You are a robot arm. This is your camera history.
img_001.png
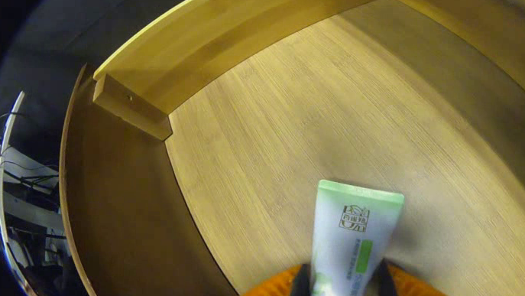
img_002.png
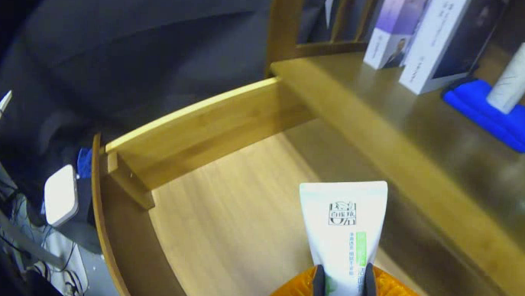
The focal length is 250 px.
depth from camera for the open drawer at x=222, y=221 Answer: 28.7 cm
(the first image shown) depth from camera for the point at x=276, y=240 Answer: 15.9 cm
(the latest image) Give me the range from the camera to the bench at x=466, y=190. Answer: 15.6 cm
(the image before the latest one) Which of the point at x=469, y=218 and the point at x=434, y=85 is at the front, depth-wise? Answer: the point at x=469, y=218
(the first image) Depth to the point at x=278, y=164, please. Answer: 18.3 cm
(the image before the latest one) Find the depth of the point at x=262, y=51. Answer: 24.4 cm
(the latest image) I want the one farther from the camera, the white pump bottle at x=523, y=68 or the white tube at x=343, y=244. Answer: the white pump bottle
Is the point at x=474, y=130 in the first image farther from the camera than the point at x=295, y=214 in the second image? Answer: nope
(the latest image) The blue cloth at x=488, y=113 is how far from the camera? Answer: 20.7 cm
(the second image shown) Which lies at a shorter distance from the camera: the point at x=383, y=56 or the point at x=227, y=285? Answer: the point at x=227, y=285
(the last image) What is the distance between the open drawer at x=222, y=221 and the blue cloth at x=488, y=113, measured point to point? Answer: 35.9 cm
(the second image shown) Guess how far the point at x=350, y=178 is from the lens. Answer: 31.7 cm
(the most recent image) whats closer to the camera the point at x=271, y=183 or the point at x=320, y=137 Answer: the point at x=271, y=183
